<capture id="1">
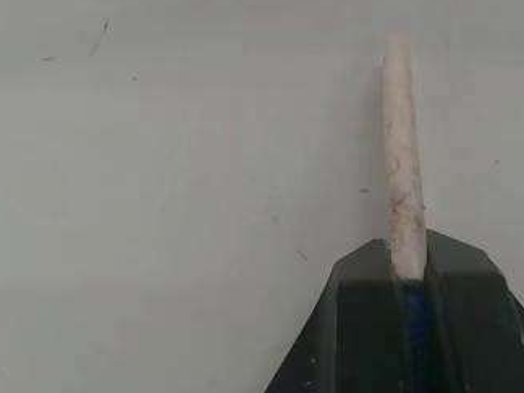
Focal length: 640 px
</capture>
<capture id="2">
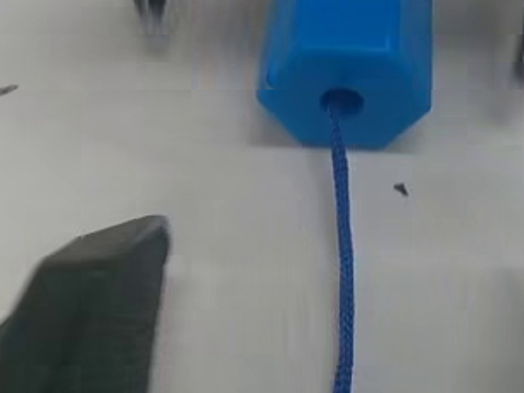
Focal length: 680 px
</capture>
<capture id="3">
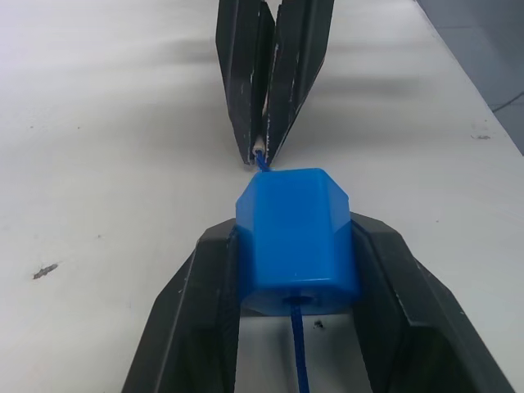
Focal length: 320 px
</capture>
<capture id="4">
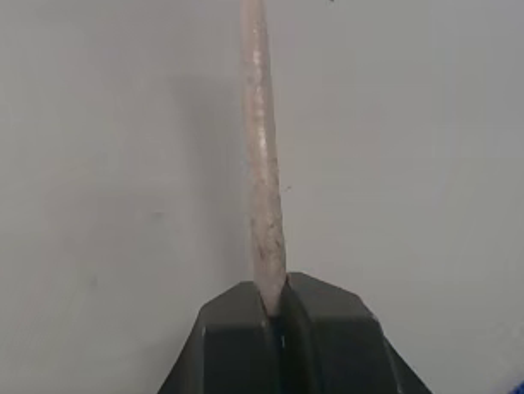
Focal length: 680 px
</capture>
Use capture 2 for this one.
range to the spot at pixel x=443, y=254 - 5 inches
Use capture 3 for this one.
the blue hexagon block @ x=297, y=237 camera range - 3 inches
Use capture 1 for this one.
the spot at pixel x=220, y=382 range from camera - 4 inches
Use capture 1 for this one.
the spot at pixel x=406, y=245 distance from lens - 3 inches
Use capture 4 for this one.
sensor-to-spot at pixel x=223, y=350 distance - 3 inches
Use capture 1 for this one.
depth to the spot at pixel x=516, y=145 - 4 inches
